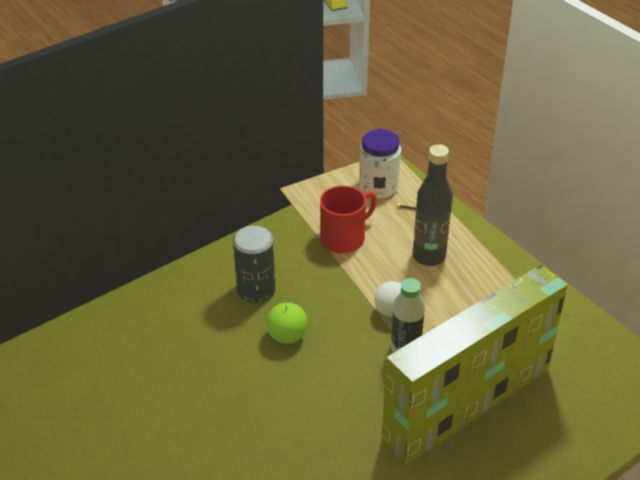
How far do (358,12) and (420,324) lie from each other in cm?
191.5

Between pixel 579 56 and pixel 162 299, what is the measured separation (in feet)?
2.923

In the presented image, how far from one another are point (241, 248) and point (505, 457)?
20.56 inches

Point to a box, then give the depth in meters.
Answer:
[470, 363], 1.424 meters

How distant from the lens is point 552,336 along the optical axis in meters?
1.546

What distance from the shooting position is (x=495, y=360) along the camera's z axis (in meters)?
1.469

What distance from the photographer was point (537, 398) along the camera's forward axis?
1.567m

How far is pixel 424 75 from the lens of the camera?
356.7 cm

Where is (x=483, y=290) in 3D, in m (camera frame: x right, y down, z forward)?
(0.278, 0.086, 1.736)

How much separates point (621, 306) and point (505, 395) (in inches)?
25.51

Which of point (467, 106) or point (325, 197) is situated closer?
point (325, 197)

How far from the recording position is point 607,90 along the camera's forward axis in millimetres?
1884

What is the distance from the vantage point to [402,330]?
5.203 ft

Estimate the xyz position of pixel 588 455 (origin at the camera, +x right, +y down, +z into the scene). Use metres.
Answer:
(0.392, 0.315, 1.489)

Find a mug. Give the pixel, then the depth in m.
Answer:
(344, 227), 1.762 m

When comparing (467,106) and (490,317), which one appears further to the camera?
(467,106)

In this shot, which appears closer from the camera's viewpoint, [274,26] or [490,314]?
[490,314]

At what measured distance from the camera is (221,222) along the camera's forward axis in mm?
2214

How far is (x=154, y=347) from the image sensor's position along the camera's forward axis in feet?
5.401
